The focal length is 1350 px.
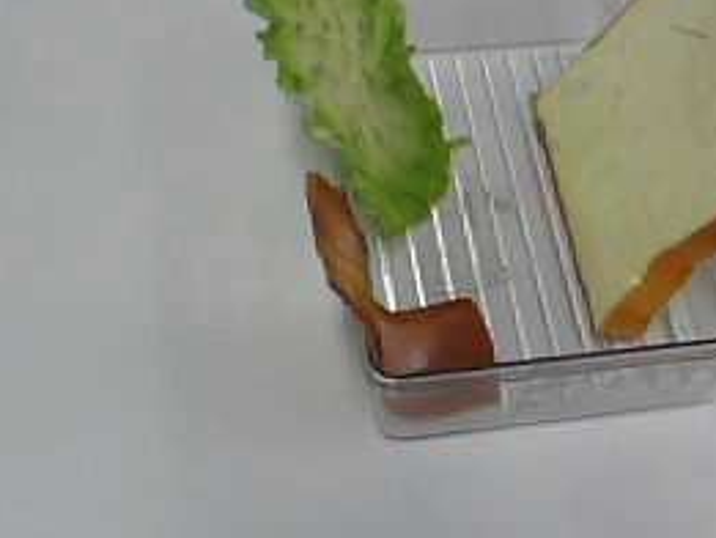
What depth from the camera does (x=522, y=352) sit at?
0.474 m

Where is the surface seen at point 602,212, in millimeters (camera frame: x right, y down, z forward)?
(87, -20, 478)

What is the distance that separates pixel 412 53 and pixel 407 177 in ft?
0.273

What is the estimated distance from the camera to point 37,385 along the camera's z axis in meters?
0.464

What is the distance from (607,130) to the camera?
485 millimetres

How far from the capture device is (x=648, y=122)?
46.5 cm

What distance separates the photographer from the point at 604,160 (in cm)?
48.3

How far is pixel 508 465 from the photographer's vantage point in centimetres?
44.9

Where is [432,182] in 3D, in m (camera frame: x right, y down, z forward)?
(0.028, -0.032, 0.502)

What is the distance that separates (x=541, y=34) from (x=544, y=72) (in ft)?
0.060

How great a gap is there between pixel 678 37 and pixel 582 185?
0.065 metres

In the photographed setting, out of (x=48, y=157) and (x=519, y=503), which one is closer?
(x=519, y=503)

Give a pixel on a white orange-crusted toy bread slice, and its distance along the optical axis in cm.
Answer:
(692, 133), 44.4 cm

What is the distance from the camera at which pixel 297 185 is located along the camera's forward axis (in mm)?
515

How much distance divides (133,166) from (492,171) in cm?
13.6

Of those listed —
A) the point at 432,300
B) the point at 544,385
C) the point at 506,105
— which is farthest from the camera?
the point at 506,105

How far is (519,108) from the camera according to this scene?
1.769 ft

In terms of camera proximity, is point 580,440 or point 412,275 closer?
point 580,440
